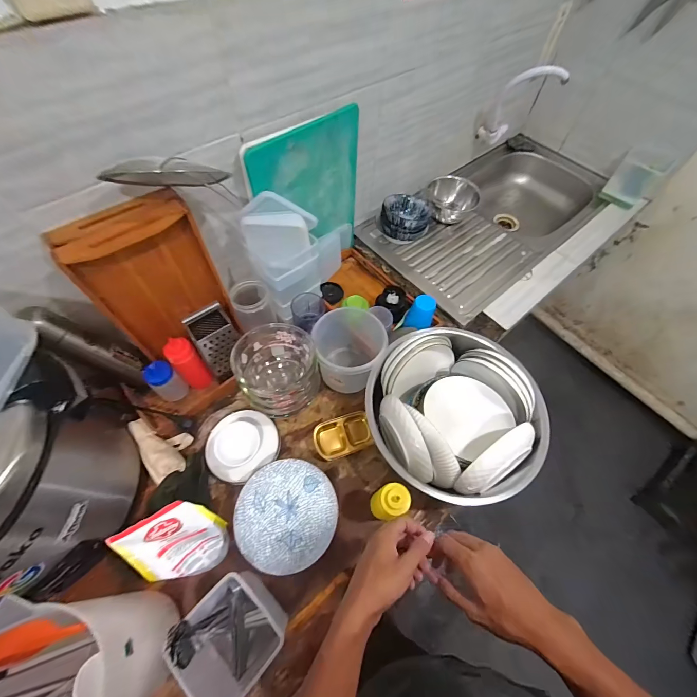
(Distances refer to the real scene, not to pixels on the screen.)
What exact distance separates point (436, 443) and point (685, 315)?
1428mm

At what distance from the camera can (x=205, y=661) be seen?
55.0 centimetres

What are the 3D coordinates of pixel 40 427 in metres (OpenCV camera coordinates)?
(-0.444, 0.114, 0.467)

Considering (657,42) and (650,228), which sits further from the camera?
(650,228)

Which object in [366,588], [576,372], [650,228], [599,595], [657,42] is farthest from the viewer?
[576,372]

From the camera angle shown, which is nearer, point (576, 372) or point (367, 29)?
point (367, 29)

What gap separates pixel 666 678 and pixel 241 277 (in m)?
2.011

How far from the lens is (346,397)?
0.849m

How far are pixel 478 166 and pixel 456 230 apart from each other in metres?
0.452

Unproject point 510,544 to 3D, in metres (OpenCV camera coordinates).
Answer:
(0.682, 0.828, 1.369)

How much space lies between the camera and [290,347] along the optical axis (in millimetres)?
766

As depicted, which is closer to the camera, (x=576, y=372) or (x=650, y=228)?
(x=650, y=228)

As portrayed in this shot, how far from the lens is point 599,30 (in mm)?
1018

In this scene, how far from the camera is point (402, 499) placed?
1.912ft

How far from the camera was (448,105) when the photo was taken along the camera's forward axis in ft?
3.406

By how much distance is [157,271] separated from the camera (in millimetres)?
648

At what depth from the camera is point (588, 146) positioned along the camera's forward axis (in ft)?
3.982

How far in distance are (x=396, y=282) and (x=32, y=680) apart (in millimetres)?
1035

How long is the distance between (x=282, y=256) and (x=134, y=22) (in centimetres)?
40.7

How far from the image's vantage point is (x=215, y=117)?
59.1 cm

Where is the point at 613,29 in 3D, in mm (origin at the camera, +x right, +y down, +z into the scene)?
(813, -978, 993)

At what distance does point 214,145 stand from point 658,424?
7.152ft

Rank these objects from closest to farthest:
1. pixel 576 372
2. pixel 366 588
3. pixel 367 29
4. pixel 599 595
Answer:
pixel 366 588 → pixel 367 29 → pixel 599 595 → pixel 576 372
